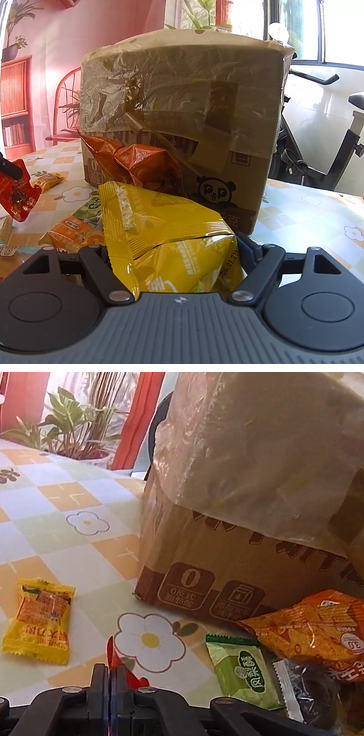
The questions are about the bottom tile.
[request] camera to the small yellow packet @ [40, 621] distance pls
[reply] It's 0.223 metres away.
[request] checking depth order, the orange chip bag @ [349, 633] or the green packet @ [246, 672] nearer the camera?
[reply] The orange chip bag, I think.
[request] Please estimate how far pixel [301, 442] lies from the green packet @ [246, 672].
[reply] 0.163 metres
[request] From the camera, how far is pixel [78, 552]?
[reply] 0.312 metres.
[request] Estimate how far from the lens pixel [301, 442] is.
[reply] It's about 0.209 metres away.
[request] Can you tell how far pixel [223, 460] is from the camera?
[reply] Estimated at 0.217 metres.
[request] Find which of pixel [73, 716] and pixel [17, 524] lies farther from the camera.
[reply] That would be pixel [17, 524].
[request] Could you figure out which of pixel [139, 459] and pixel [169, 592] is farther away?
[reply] Farther: pixel [139, 459]
